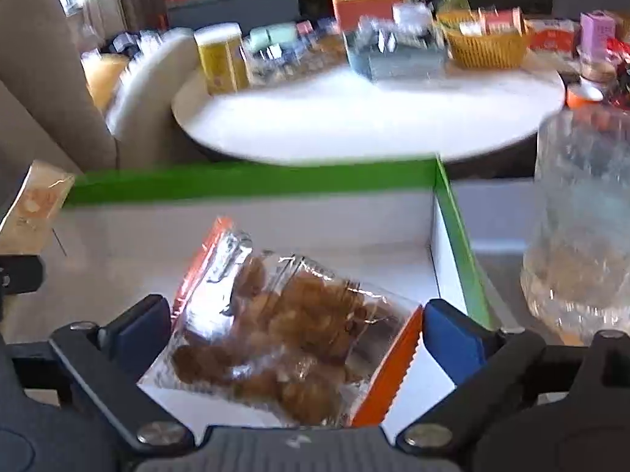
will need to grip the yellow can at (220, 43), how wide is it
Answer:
The yellow can at (220, 43) is approximately 7.7 cm in width.
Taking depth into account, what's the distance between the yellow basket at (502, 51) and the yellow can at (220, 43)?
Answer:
A straight line from the yellow basket at (502, 51) to the yellow can at (220, 43) would be 52.5 cm long.
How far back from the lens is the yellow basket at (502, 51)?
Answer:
In camera coordinates, the yellow basket at (502, 51) has a depth of 76.4 cm.
